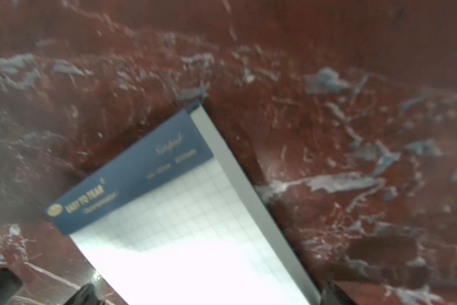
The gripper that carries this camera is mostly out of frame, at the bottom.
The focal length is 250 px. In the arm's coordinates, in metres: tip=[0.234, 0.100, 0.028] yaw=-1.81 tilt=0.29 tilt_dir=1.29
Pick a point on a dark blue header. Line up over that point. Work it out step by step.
Dark blue header: pixel (173, 150)
Where the gripper would land: (214, 277)
Offset right in the image ≈ -0.014 m
Offset up in the image ≈ 0.053 m
Image right, in the arm's axes = (cos(yaw), sin(yaw)) = (cos(-1.81), sin(-1.81)) = (-0.237, -0.972)
Image up, in the arm's axes = (-sin(yaw), cos(yaw)) = (0.972, -0.237)
Move = offset right * image right + offset up * image up = -0.014 * (-0.237, -0.972) + 0.053 * (0.972, -0.237) = (0.055, 0.001) m
New position = tip + move = (0.234, 0.100) + (0.055, 0.001) = (0.289, 0.101) m
Length of the move = sqrt(0.055^2 + 0.001^2) = 0.055 m
Already lined up (within 0.02 m)? 0.055 >= 0.02, so no
